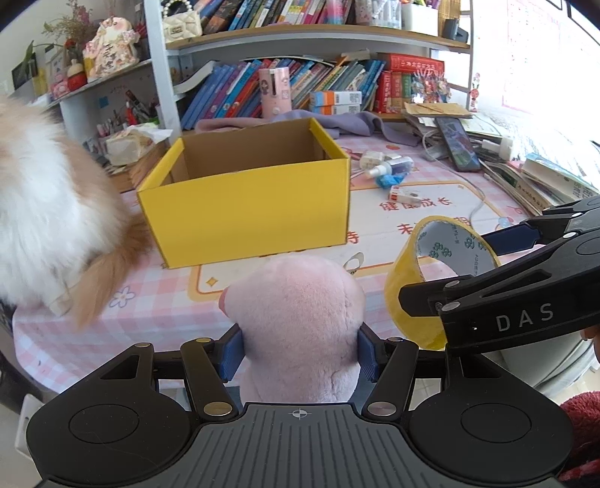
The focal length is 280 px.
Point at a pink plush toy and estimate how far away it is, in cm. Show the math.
Position in the image: (300, 323)
Edges: (241, 329), (358, 329)
Apparent size = 358 - 241 = 117 px
Actual size: about 5.5 cm
Depth = focal length * actual size / apparent size = 280 * 5.5 / 117 = 13.2 cm
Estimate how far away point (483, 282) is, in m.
0.092
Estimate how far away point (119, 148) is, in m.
0.518
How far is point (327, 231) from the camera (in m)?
0.340
